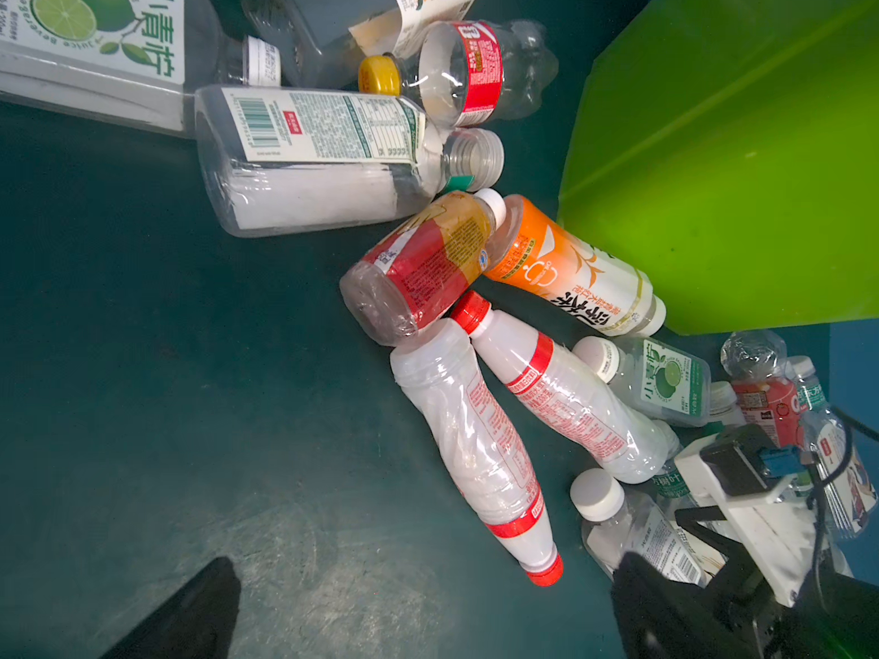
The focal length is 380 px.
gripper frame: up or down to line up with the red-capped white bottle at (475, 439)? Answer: down
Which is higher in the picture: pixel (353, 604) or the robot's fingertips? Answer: the robot's fingertips
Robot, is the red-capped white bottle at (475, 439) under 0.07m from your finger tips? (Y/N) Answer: N
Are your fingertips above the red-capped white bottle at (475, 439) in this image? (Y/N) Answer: N
